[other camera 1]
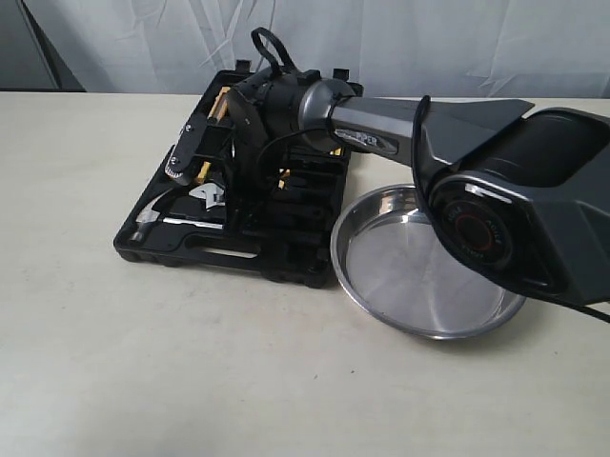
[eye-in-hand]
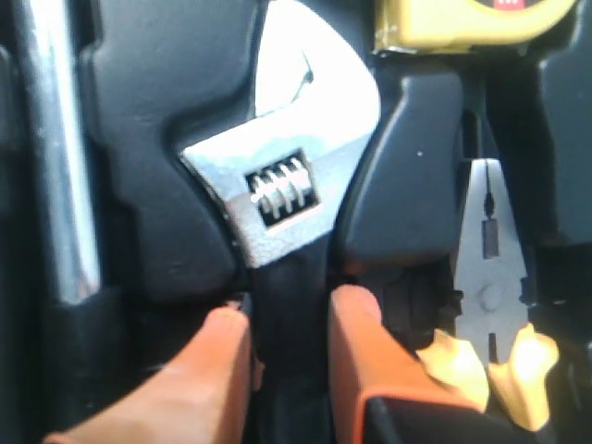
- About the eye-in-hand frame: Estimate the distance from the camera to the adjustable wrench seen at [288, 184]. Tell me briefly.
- 0.102 m.
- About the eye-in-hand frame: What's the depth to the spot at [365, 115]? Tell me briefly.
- Looks like 0.103 m.
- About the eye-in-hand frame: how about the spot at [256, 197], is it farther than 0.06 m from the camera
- Yep.
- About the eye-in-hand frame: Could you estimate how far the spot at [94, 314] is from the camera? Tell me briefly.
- It's about 0.097 m away.
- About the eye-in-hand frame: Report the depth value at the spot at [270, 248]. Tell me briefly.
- Depth: 0.104 m.
